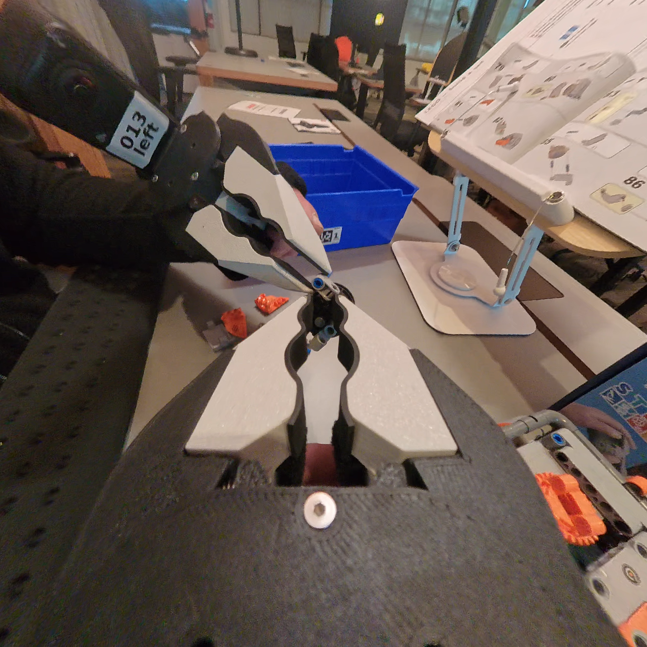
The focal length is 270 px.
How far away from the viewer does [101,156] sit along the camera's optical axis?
24.64 inches

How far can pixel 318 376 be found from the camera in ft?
0.962

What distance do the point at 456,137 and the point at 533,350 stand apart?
0.290m

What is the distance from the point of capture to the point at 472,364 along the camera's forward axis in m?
0.329

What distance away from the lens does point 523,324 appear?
385 mm

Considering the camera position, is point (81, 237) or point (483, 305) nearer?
point (81, 237)

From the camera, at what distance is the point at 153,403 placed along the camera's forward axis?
0.829ft

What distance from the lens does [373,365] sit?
0.088 m

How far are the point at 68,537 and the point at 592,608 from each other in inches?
10.04

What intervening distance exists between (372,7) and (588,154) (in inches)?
251.26

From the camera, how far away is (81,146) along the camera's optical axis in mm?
557

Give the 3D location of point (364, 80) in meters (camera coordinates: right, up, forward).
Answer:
(0.533, 3.137, 3.507)

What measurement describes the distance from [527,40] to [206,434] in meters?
0.585

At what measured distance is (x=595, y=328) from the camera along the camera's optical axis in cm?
40.5

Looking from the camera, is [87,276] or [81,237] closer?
[81,237]

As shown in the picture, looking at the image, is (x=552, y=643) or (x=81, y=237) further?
(x=81, y=237)

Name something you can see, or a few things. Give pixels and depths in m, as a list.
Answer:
- small black-and-blue brick assembly (322, 327): 0.148 m
- grey table (402, 290): 0.411 m

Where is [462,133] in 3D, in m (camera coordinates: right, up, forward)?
(0.185, 0.252, 0.360)
